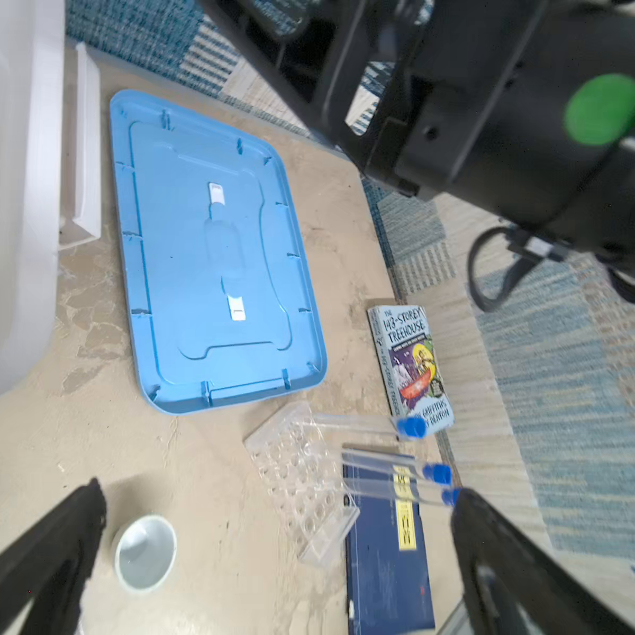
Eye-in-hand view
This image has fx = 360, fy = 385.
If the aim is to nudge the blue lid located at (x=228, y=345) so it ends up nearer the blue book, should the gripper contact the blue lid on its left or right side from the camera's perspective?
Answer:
Left.
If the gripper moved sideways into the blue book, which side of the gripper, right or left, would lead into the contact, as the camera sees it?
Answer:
Right.
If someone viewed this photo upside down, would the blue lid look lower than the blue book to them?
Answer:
Yes.
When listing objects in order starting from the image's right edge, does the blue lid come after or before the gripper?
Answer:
After.
